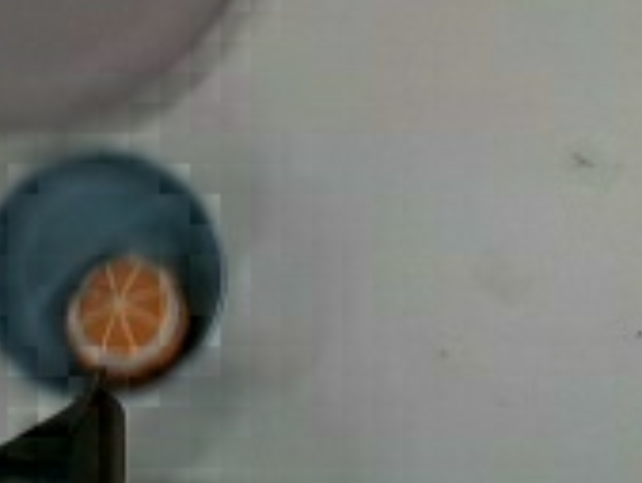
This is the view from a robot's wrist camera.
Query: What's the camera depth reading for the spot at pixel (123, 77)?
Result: 20.6 in
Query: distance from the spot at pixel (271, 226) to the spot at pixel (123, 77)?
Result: 3.8 in
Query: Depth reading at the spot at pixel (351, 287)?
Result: 21.4 in
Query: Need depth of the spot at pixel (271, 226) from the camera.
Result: 21.2 in
